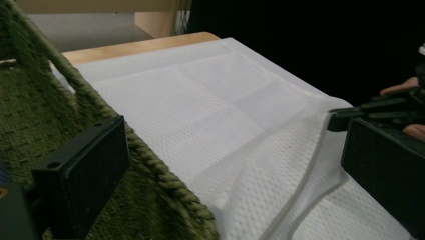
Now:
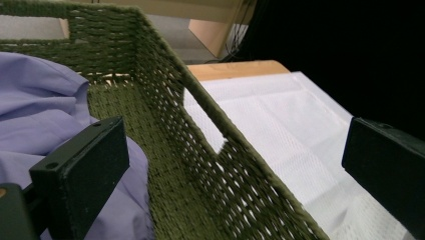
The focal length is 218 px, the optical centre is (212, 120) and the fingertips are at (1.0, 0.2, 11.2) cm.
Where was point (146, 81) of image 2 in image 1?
[28, 63]
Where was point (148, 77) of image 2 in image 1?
[26, 57]
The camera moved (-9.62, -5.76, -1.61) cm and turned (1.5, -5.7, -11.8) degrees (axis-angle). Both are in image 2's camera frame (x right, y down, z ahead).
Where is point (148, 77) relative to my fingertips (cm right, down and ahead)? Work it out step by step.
In image 1: (26, 57)
Lens distortion: small
Without the rotation = (26, 57) rotated by (-1.5, 5.7, 11.8) degrees = (76, 36)
Disparity in x = 76 − 148 = -72 px
Pixels from centre = 76 − 212 = -136 px
Depth = (focal length × move right − pixels from centre × move ahead) / disparity = (218 × (-9.62) − (-136) × (-1.61)) / (-72) = (-2097.16 − 218.96) / (-72) = -2316.12 / (-72) = 32.2 cm
Right of the camera = (x − centre x) × depth / focal length = (148 − 212) × 32.2 / 218 = -9.5 cm
Down from the camera = (y − centre y) × depth / focal length = (77 − 120) × 32.2 / 218 = -6.4 cm
From the fingertips = (right, down, depth) − fingertips = (-9.5, -6.4, 32.2) − (1.0, 0.2, 11.2) = (-10.5, -6.6, 21.0) cm
Between the fingers? no
